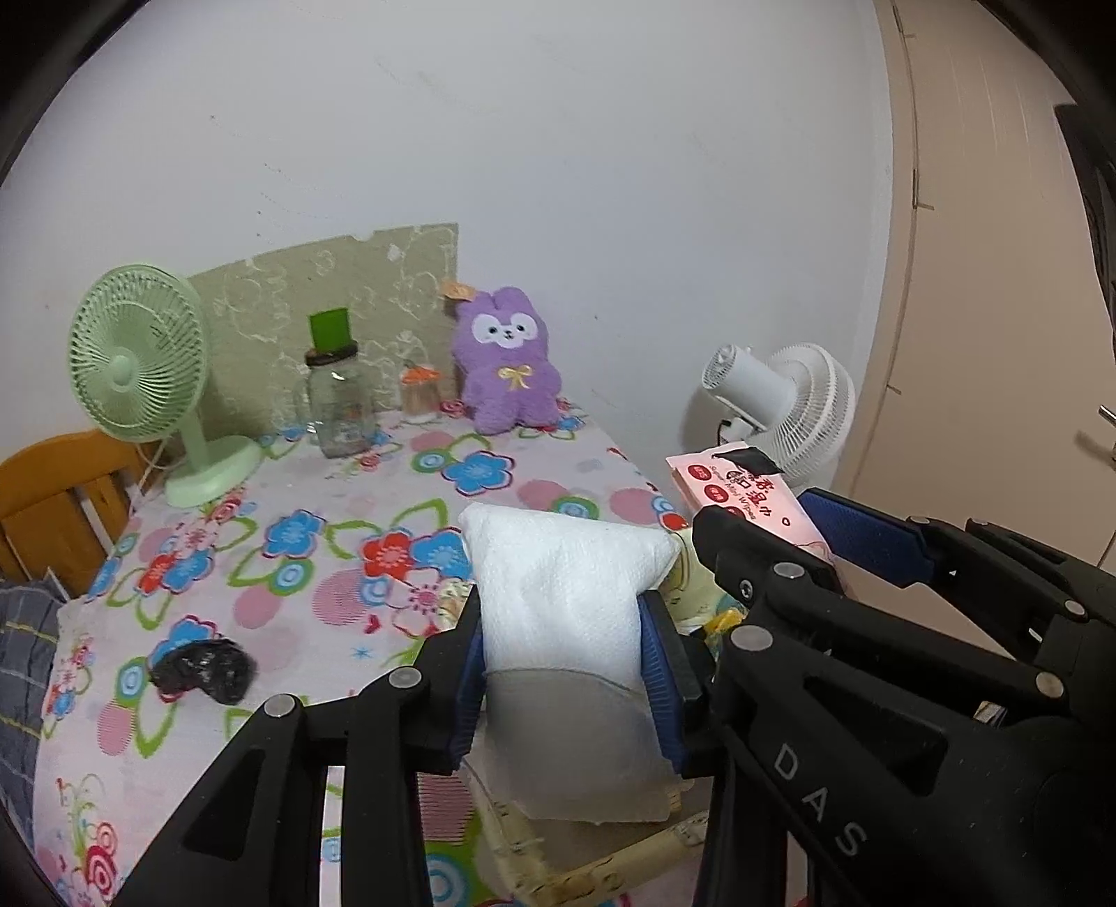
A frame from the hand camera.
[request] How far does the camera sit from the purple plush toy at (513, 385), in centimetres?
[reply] 54.0
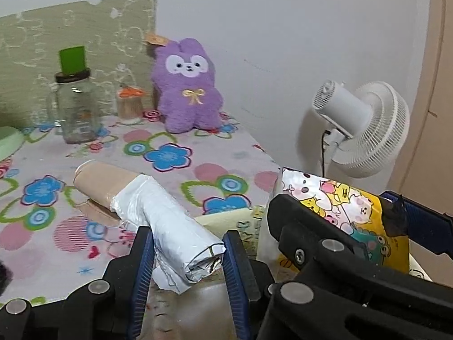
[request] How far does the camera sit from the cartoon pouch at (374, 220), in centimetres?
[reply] 10.5
